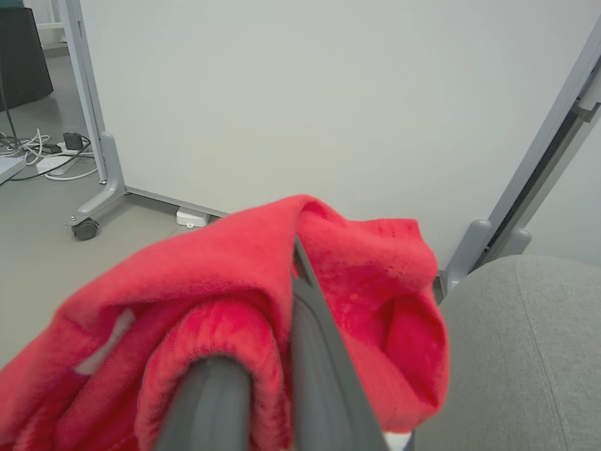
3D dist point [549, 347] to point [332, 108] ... 506 mm
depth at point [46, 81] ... 1634 mm
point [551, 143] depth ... 566 mm
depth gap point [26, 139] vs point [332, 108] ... 566 mm
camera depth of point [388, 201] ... 706 mm
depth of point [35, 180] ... 977 mm
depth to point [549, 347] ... 301 mm
